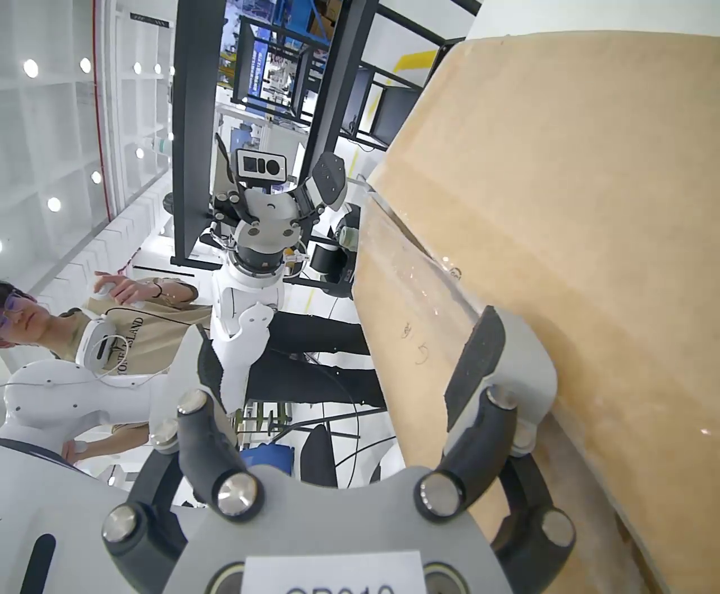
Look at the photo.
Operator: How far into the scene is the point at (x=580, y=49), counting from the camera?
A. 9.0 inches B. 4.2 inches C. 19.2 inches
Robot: B.
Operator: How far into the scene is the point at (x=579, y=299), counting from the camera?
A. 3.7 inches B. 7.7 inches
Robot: A.
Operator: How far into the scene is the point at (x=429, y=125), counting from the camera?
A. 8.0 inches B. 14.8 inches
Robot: A.
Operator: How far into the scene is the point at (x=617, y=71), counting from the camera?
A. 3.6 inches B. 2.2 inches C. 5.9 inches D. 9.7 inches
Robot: A.
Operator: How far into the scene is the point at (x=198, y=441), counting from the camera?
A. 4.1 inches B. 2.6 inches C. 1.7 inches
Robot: B.
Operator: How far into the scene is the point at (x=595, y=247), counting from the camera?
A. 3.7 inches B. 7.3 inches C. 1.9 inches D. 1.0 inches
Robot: A.
